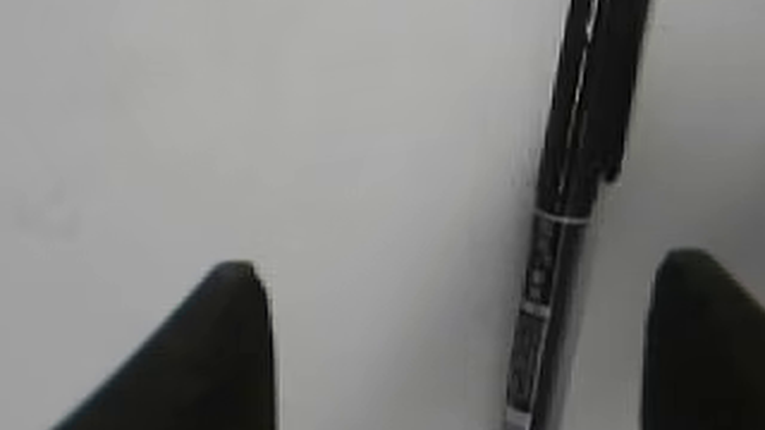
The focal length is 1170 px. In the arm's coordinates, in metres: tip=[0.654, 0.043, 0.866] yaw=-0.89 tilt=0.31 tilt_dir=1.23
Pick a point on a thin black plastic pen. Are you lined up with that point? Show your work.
Thin black plastic pen: pixel (560, 292)
Going straight down, the gripper lands at: (535, 169)
Offset right in the image ≈ 0.005 m
Offset up in the image ≈ -0.022 m
Image right, in the arm's axes = (cos(yaw), sin(yaw)) = (cos(-0.89), sin(-0.89)) = (0.629, -0.777)
Image up, in the arm's axes = (-sin(yaw), cos(yaw)) = (0.777, 0.629)
Move = offset right × image right + offset up × image up = 0.005 × (0.629, -0.777) + (-0.022) × (0.777, 0.629) = (-0.014, -0.018) m
Target = tip + move = (0.654, 0.043) + (-0.014, -0.018) = (0.640, 0.025) m
Distance to move = √((-0.014)² + (-0.018)²) = 0.023 m
Lined up (within 0.02 m)? 0.023 ≥ 0.02, so no
